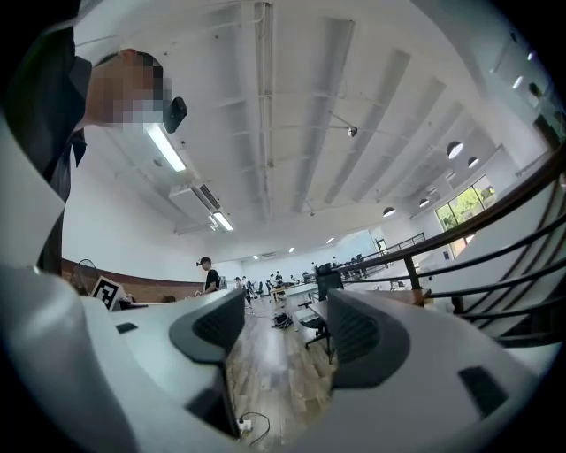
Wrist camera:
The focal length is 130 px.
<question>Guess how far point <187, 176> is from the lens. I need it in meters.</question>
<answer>2.279</answer>
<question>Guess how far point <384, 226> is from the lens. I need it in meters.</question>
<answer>4.973</answer>
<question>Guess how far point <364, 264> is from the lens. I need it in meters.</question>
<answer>1.321</answer>
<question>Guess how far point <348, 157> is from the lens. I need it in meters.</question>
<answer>3.463</answer>
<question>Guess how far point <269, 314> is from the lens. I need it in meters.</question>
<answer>3.733</answer>
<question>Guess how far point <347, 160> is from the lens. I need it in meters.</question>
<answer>3.589</answer>
